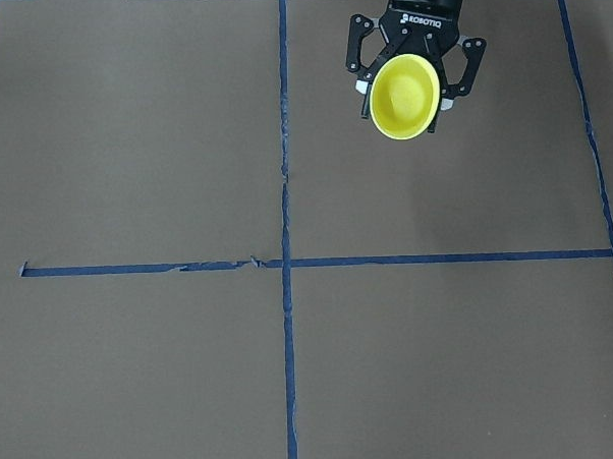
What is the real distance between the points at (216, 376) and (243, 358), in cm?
3.5
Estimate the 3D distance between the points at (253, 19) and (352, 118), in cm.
20.4
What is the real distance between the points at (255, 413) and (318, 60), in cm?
46.0
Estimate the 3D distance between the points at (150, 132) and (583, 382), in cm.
60.0
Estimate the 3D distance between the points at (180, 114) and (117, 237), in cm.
18.0
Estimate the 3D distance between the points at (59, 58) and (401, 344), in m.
0.577
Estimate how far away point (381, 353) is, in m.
0.794
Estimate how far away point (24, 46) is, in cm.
94.2
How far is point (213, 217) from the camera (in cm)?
85.3
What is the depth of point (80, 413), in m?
0.756
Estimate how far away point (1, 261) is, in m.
0.821
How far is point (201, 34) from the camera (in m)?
0.964
